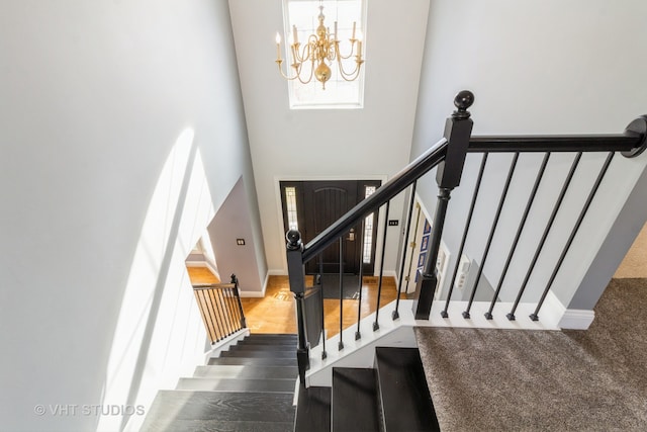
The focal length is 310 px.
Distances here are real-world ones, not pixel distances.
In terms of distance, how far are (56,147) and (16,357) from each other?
0.89 m

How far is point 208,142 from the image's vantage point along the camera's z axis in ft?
10.5

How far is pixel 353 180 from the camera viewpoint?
494 cm

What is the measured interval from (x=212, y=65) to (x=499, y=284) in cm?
334

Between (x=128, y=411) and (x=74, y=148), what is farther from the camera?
(x=128, y=411)

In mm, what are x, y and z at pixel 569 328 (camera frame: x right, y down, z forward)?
(1225, 558, 1530)

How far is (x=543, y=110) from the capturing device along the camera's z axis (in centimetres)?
188

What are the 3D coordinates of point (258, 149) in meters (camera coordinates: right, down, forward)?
(-1.00, -1.02, 4.70)

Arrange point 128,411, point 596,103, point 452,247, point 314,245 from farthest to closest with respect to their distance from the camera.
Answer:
1. point 452,247
2. point 128,411
3. point 596,103
4. point 314,245

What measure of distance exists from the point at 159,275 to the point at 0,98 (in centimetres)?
141

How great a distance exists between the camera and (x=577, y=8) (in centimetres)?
160

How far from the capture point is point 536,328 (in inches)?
60.4

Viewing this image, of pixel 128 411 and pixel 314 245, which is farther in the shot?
pixel 128 411

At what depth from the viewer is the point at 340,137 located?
179 inches

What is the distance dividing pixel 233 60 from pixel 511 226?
3.64 metres

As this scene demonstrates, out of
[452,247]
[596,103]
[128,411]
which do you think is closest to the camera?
[596,103]

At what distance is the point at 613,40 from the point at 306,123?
3.47 metres

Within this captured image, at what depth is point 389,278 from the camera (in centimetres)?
579

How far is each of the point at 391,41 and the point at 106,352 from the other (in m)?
4.22

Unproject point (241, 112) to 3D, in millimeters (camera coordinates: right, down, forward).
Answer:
(-1141, -1428, 4258)

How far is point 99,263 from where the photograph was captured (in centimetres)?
165

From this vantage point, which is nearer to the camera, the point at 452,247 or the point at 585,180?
the point at 585,180

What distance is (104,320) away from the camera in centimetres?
169
